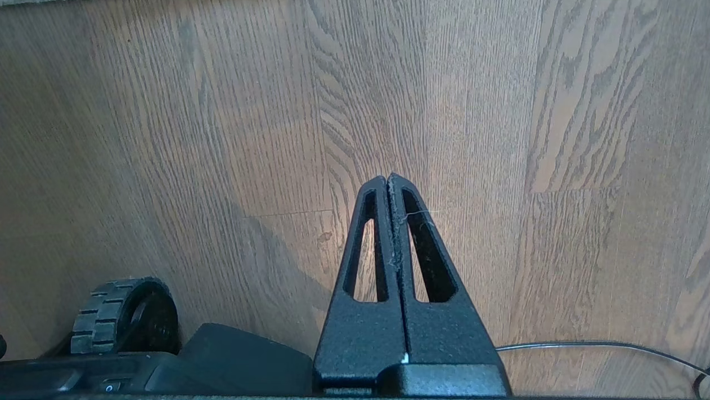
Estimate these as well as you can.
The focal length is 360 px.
What's the depth of the point at (664, 330) in this frame (centimeters)? Tell me briefly.

Along the camera's viewing axis, the point at (664, 330) is 55.2 centimeters out.

What's the depth of the point at (558, 220) in this frame (centimeters)? Tell me briefly.

Along the camera's viewing axis, the point at (558, 220) is 47.2 centimeters out.

What's the depth of the point at (117, 380) in this frame (centimeters)? Tell me briefly.

Along the camera's viewing axis, the point at (117, 380) is 34.7 centimeters out.

